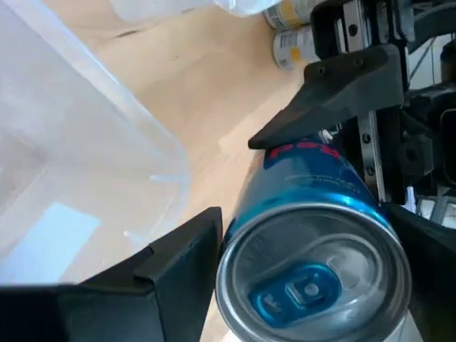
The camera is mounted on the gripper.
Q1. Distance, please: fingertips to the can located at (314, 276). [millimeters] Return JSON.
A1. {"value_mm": 29}

